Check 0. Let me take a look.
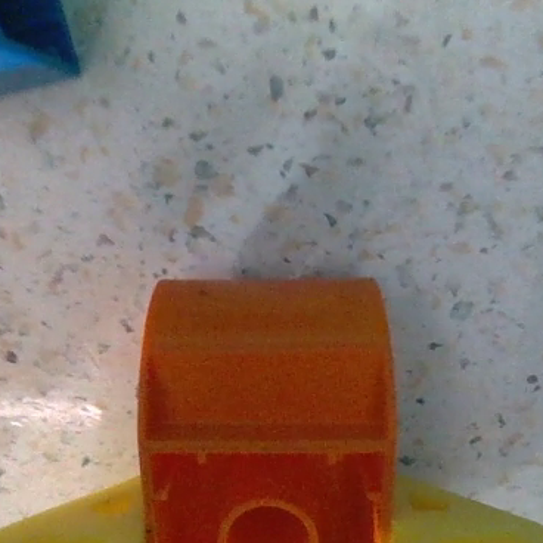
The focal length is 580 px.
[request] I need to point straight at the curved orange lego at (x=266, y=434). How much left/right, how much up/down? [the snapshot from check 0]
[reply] 0.1 cm left, 2.5 cm up
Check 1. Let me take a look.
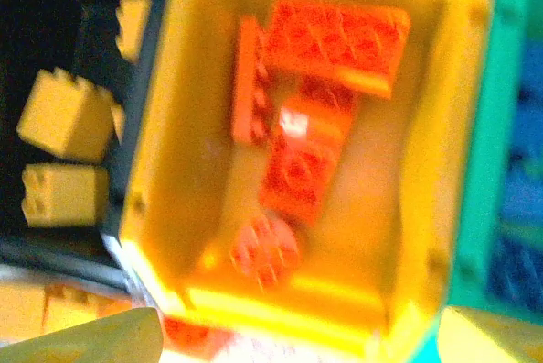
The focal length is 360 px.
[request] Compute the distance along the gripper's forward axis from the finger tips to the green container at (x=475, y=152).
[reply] 4.6 cm
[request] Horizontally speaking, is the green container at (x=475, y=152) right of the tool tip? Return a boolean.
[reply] True
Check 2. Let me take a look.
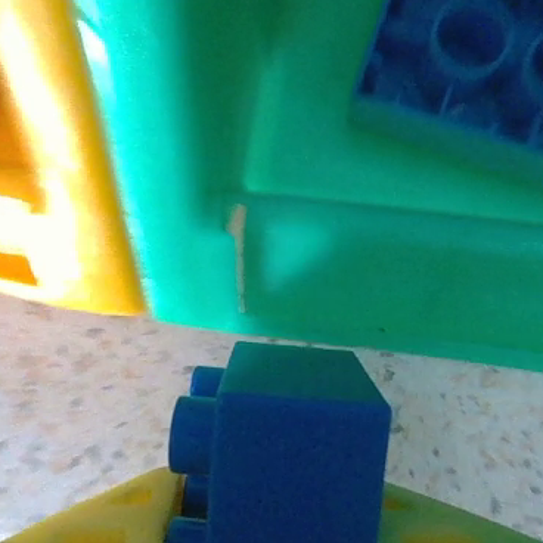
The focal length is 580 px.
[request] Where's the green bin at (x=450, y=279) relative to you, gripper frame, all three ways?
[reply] 2.5 cm right, 3.8 cm up, 0.5 cm forward
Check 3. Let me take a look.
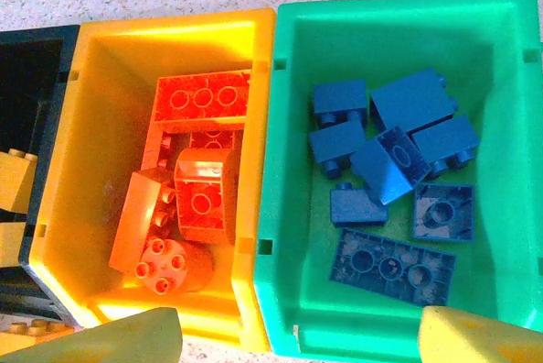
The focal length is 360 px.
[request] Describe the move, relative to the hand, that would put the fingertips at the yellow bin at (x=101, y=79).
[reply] 11.7 cm left, 3.9 cm up, 15.1 cm forward
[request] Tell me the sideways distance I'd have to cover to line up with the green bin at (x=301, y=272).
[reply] 0.3 cm right
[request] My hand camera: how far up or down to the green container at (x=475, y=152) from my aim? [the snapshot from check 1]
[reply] 3.1 cm up
